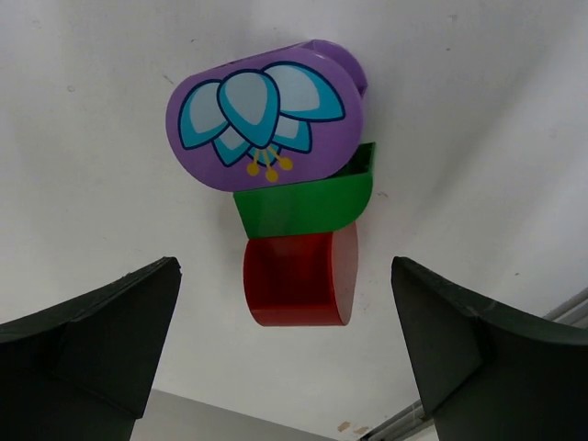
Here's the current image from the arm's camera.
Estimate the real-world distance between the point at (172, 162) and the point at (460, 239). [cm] 13.9
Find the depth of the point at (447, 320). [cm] 9.5
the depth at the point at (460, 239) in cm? 16.8
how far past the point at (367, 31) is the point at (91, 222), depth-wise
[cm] 9.0
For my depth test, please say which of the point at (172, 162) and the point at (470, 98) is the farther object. point at (172, 162)
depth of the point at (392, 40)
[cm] 11.6
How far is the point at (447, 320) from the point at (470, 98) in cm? 7.8
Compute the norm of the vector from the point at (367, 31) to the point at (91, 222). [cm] 17.8
